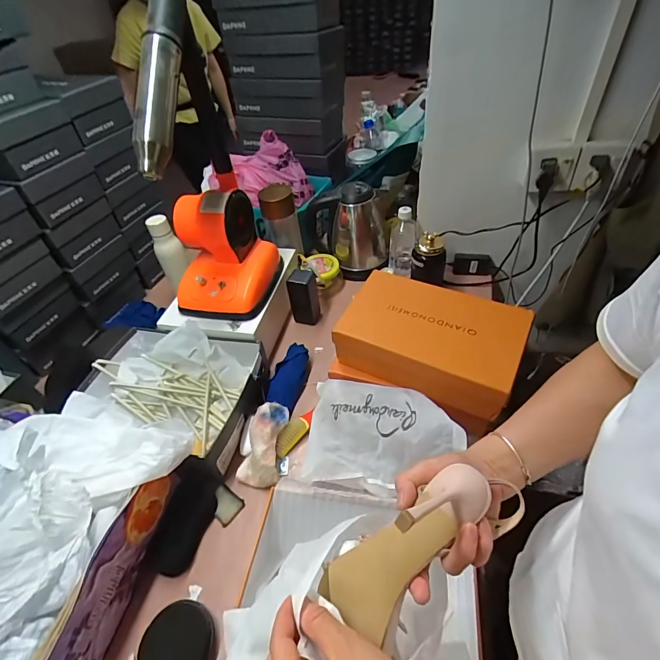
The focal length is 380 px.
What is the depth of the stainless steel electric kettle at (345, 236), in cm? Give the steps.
Opposite edges: (348, 181), (349, 280)
True size ≈ 25.0 cm
Size in pixels = √((349 − 348)² + (280 − 181)²) = 99 px
Distance = focal length × true size / size in pixels = 380 × 25.0 / 99 = 96.0 cm
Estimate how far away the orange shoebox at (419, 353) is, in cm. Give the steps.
Opposite edges: (338, 320), (515, 379)
True size ≈ 31.9 cm
Size in pixels = √((515 − 338)² + (379 − 320)²) = 187 px
Distance = focal length × true size / size in pixels = 380 × 31.9 / 187 = 64.8 cm
